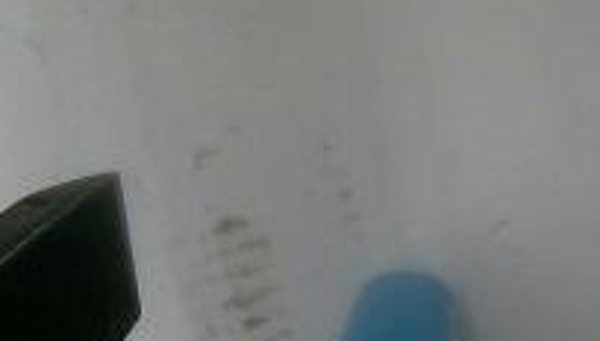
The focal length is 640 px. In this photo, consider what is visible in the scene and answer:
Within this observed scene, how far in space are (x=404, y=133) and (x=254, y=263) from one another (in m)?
0.09

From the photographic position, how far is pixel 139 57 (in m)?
0.30

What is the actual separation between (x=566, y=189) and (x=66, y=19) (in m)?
0.23

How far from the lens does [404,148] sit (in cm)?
27.5

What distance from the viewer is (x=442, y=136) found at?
271mm

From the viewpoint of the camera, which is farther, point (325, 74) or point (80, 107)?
point (80, 107)

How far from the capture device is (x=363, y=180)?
0.918 feet

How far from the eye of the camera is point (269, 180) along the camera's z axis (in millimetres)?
289

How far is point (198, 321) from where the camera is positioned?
0.991 feet

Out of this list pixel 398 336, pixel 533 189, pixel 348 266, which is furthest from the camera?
pixel 348 266

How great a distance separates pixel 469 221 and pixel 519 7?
94 mm

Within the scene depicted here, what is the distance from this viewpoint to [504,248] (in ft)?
0.88

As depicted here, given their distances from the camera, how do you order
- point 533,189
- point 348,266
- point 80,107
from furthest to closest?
point 80,107, point 348,266, point 533,189

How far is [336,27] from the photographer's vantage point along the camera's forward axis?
0.28 m

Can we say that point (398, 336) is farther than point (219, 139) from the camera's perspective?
No

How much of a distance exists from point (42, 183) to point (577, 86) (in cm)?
24.5

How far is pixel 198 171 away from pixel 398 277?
3.99 inches

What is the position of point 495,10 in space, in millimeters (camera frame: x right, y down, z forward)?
(83, -68, 262)

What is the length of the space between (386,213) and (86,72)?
0.492ft

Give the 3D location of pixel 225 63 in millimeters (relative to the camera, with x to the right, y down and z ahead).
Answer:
(-32, -47, 289)

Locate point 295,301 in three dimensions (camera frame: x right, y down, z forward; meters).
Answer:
(-0.001, 0.059, 0.291)

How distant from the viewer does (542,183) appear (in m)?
0.26

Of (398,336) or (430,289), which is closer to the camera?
(398,336)
